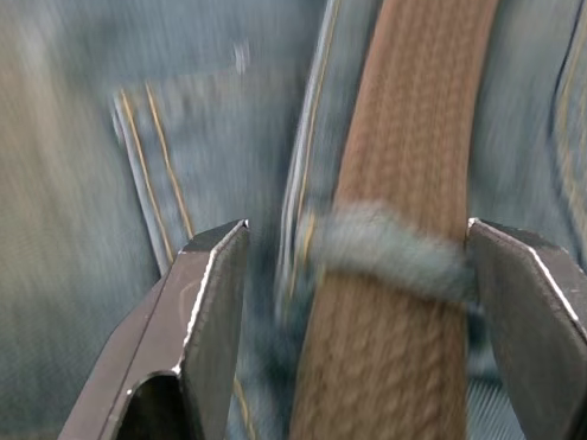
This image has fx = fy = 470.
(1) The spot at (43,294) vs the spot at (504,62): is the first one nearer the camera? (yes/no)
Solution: Yes.
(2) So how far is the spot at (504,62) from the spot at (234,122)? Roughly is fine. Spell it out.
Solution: Eight centimetres.
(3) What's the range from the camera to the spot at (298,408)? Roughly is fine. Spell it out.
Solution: Nine centimetres.
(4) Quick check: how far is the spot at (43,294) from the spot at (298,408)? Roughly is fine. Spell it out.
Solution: Five centimetres.
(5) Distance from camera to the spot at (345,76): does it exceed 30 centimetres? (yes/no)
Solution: No.
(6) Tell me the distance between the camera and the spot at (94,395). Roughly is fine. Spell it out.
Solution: Six centimetres.
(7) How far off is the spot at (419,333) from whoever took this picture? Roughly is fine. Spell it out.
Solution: Nine centimetres.
